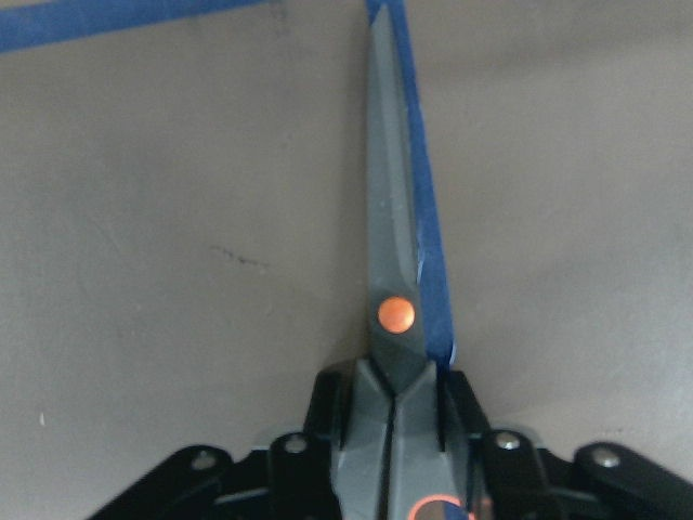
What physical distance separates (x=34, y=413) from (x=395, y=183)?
0.425ft

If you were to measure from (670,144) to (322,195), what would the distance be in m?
0.102

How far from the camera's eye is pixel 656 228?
149 millimetres

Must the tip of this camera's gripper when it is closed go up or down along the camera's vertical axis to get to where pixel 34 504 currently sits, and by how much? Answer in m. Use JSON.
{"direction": "down", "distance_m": 0.019}

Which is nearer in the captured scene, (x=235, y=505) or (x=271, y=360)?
(x=235, y=505)

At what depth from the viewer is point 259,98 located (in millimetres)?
139

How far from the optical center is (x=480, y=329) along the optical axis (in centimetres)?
15.2

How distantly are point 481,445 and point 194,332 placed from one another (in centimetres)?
8.7

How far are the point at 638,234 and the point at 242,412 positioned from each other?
0.429 ft

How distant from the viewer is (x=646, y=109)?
5.63 inches

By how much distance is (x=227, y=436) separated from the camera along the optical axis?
0.509ft

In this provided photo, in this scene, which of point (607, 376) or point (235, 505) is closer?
point (235, 505)

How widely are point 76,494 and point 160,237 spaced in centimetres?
8.7

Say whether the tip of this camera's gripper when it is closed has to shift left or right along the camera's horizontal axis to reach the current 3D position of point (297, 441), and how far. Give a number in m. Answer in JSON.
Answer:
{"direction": "left", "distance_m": 0.024}

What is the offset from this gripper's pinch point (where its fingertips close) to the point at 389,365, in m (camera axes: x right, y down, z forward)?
(-0.001, -0.027, -0.013)

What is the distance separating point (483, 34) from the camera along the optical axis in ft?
0.453

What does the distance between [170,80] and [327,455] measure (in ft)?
0.349

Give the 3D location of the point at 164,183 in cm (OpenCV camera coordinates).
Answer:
(-5.3, -2.1, 14.2)

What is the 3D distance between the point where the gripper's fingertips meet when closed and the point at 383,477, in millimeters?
14

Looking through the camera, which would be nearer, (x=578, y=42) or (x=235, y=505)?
(x=235, y=505)

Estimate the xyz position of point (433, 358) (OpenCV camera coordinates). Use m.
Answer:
(0.025, 0.030, 0.152)

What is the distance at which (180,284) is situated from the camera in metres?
0.147

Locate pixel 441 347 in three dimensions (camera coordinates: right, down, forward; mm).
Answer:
(27, 27, 152)

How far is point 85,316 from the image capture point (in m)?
0.148

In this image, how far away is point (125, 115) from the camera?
0.455ft
